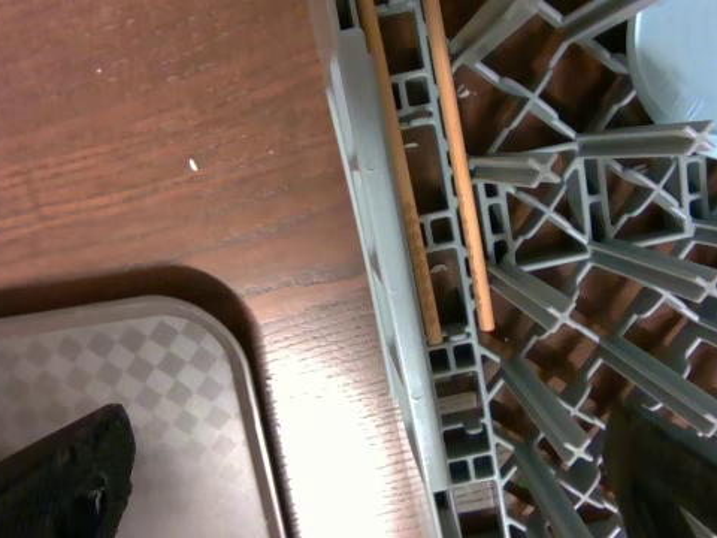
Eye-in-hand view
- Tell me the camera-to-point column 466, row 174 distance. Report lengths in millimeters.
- 225 millimetres
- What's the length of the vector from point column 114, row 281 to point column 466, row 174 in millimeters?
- 193 millimetres
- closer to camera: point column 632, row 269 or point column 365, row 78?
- Point column 365, row 78
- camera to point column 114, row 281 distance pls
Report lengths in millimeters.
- 261 millimetres
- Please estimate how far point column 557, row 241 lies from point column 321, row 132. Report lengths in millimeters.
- 133 millimetres
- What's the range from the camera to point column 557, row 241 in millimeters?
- 248 millimetres
